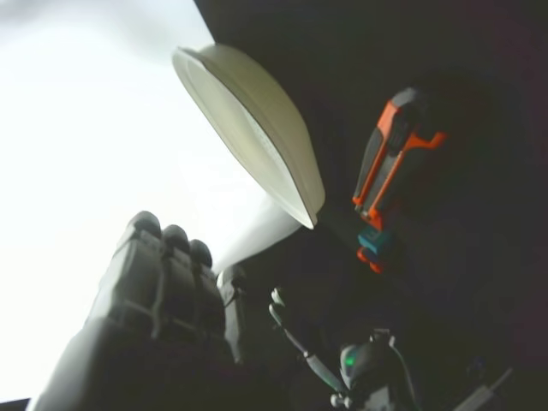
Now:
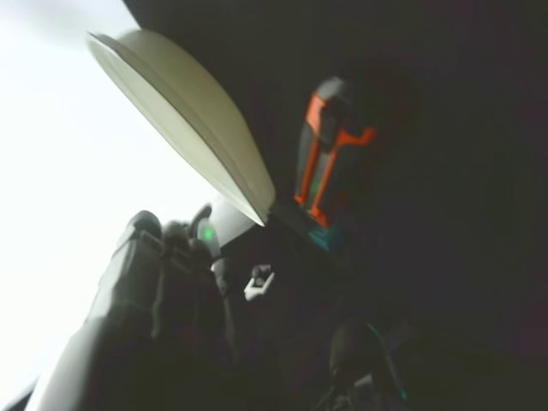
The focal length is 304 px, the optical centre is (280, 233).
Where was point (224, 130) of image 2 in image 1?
[290, 134]
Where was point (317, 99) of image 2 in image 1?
[391, 107]
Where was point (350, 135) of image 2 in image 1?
[420, 139]
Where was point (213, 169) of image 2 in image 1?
[266, 173]
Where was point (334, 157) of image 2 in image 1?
[401, 159]
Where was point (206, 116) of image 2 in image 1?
[275, 121]
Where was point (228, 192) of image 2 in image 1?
[278, 196]
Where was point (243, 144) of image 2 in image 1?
[305, 148]
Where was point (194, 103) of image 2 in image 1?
[266, 108]
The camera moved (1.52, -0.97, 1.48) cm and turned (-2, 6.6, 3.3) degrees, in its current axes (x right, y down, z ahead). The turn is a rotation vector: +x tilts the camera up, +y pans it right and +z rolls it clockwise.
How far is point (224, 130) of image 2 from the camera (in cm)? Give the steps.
In image 1: (290, 134)
Lens distortion: small
Without the rotation = (290, 134) rotated by (2, -6.6, -3.3) degrees = (249, 122)
Shift in x = 249 - 224 = 25 px
Pixels from centre = 249 - 280 = -31 px
Depth = (focal length * move right - pixels from centre * move ahead) / shift = (304 * 1.52 - (-31) * 1.48) / 25 = (462.08 - (-45.88)) / 25 = 507.96 / 25 = 20.3 cm
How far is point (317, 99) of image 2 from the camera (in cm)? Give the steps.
In image 1: (391, 107)
Lens distortion: small
Without the rotation = (391, 107) rotated by (2, -6.6, -3.3) degrees = (347, 94)
Shift in x = 347 - 317 = 30 px
Pixels from centre = 347 - 280 = 67 px
Depth = (focal length * move right - pixels from centre * move ahead) / shift = (304 * 1.52 - 67 * 1.48) / 30 = (462.08 - 99.16) / 30 = 362.92 / 30 = 12.1 cm
